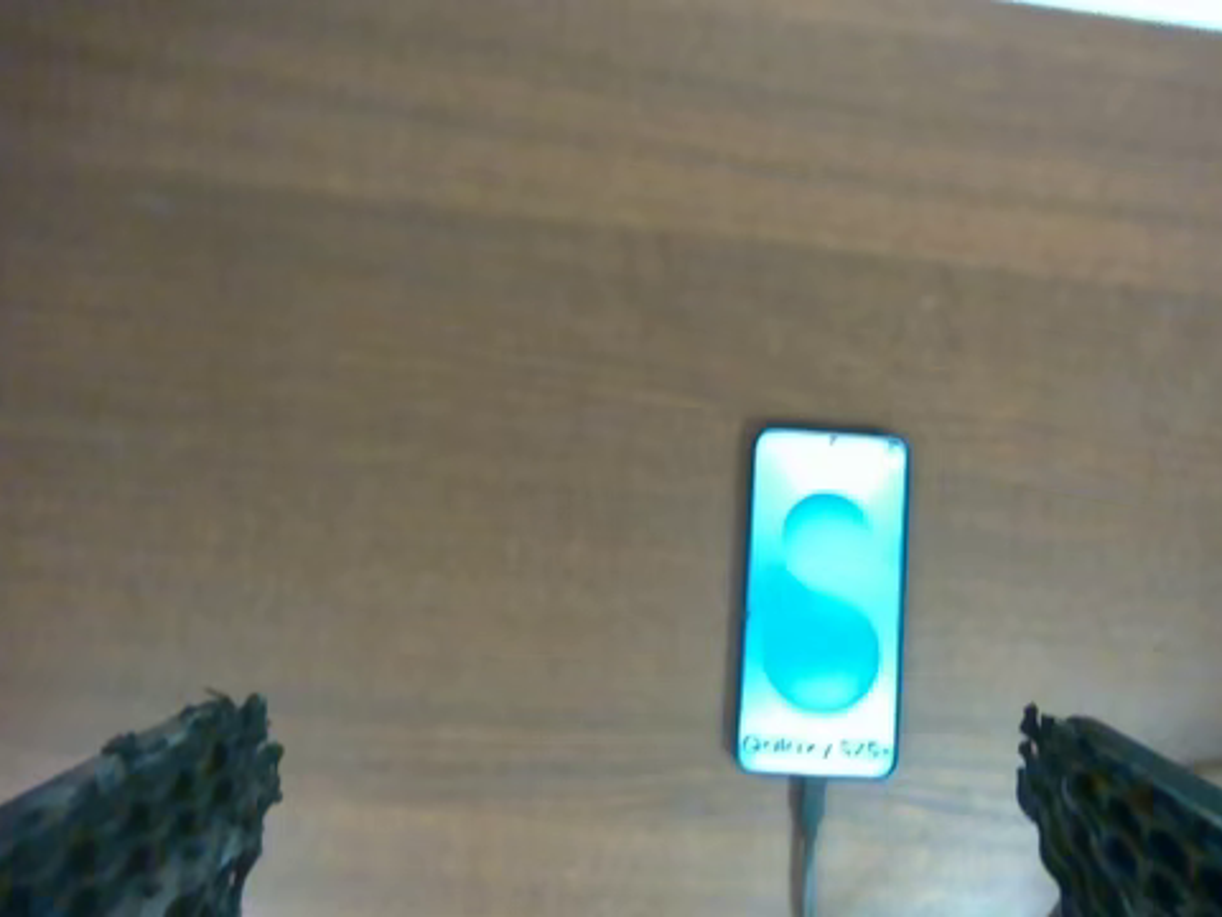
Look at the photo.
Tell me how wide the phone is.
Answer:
Around 2.9 inches across.
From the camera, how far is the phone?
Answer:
15.0 inches or so.
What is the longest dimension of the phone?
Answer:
It's about 6.2 inches long.
